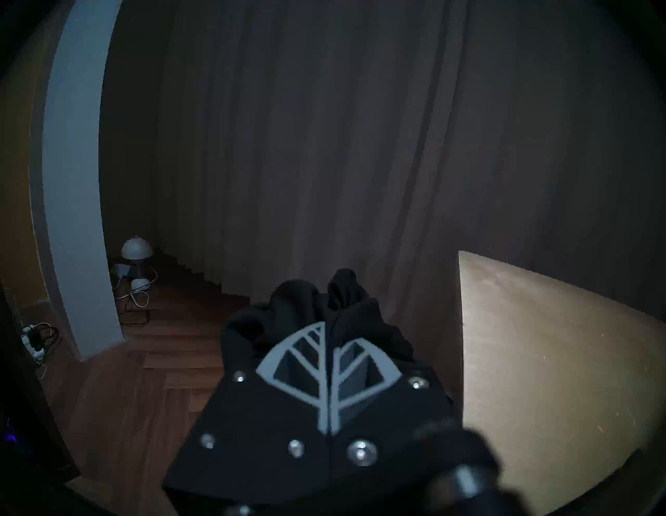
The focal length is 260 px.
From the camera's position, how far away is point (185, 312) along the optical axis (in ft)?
4.317

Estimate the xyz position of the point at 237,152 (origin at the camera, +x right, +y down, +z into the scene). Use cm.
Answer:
(-47.8, -54.7, 127.3)

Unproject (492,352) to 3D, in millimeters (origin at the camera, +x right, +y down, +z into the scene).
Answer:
(118, 69, 170)

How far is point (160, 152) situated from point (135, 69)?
57.3 centimetres

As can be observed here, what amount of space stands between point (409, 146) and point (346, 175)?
277 mm

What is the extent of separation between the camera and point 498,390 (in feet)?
0.444

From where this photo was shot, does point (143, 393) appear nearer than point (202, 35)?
Yes

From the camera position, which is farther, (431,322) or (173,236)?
(173,236)

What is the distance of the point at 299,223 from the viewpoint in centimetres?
117.3

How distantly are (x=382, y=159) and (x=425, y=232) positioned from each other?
33.1cm

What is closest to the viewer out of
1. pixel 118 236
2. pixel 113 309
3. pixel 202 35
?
pixel 113 309

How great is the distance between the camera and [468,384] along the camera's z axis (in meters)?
0.138

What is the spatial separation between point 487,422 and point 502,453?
0.061 ft

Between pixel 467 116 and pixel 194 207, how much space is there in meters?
1.533

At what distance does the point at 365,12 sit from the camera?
87.0 centimetres

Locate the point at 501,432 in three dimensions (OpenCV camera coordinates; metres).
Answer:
(0.087, 0.089, 0.108)

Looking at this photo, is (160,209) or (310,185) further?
(160,209)

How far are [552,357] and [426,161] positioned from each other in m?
0.837

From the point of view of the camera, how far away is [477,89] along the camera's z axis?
0.755m

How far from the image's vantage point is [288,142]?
1.125 meters

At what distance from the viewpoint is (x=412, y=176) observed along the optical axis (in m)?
0.922

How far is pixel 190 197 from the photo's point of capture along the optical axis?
5.066ft

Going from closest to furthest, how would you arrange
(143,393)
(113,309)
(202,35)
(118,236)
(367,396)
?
(367,396) → (143,393) → (113,309) → (202,35) → (118,236)
